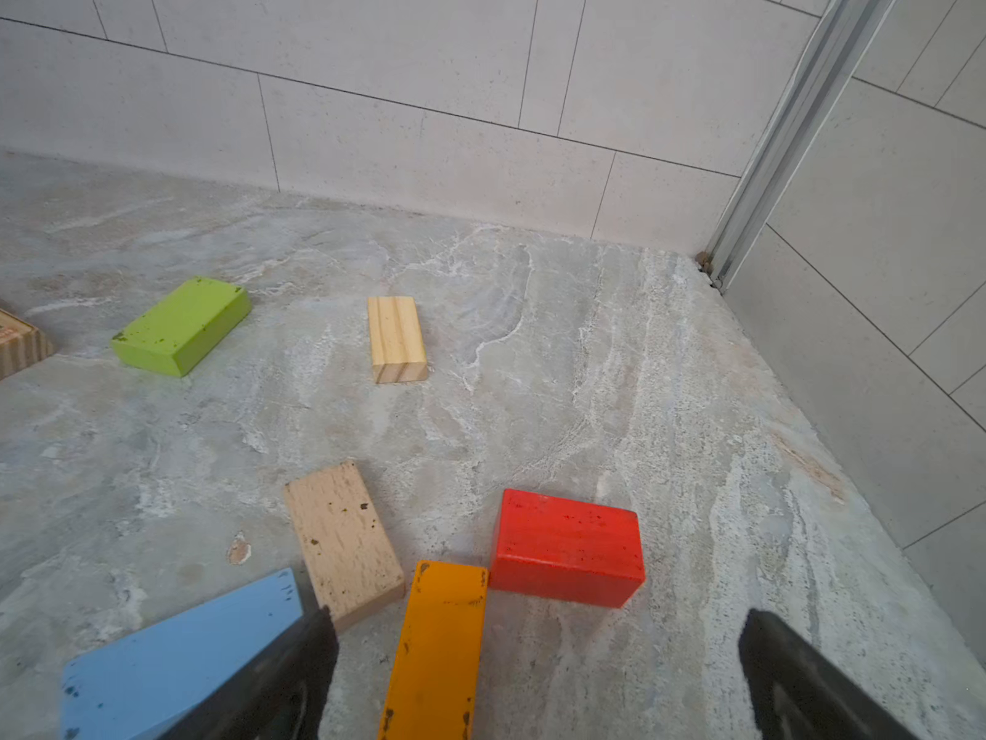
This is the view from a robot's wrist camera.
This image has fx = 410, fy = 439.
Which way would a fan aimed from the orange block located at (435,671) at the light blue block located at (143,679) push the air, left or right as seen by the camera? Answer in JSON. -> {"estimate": "left"}
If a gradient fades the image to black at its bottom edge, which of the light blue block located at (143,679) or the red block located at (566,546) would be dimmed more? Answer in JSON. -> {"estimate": "the light blue block"}
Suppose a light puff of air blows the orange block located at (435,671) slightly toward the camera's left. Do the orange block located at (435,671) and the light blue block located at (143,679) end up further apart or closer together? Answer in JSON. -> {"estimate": "closer together"}
